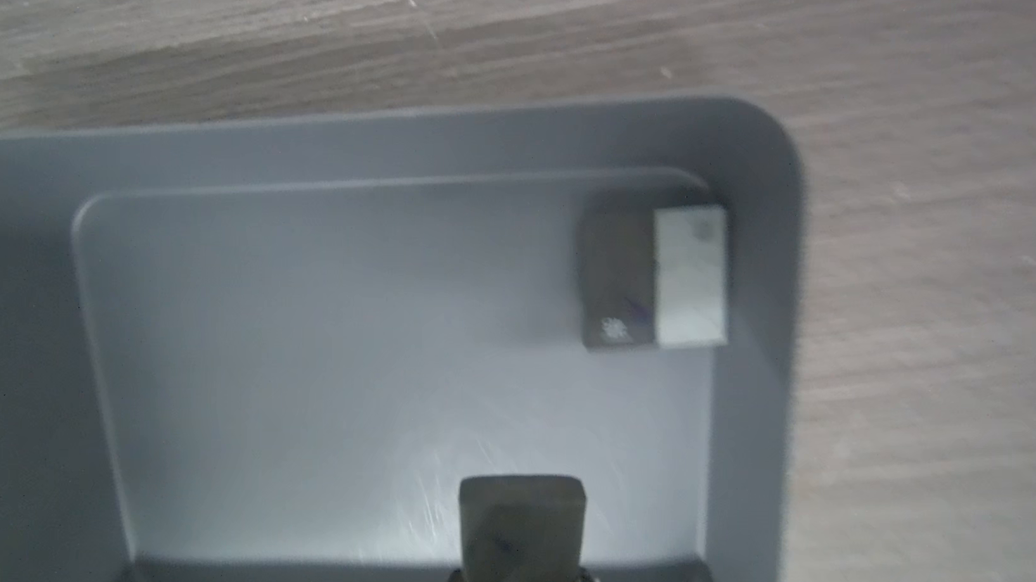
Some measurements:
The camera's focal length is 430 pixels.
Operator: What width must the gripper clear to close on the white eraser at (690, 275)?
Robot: 1.0 in
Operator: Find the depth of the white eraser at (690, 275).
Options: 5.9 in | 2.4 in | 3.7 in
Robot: 5.9 in
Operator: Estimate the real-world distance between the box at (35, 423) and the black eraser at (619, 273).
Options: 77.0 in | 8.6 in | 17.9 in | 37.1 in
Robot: 8.6 in
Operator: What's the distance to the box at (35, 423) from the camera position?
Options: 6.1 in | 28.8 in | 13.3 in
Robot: 6.1 in
